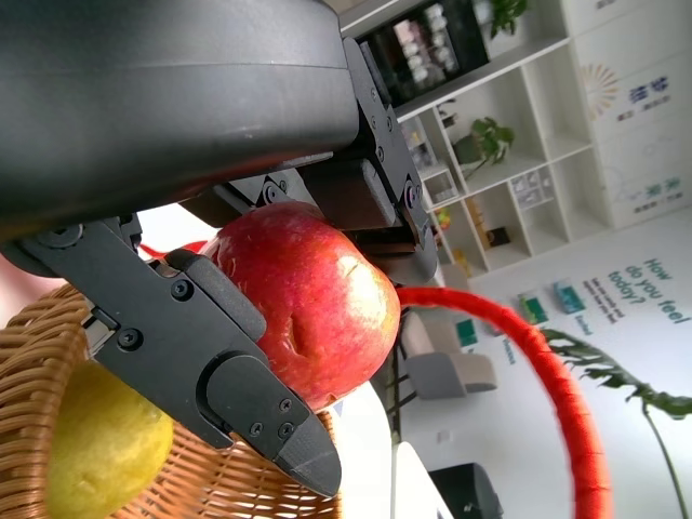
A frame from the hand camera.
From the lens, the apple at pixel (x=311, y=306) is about 13 cm away.
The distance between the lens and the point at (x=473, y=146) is 363 cm.
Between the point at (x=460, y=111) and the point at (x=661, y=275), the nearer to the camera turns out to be the point at (x=661, y=275).
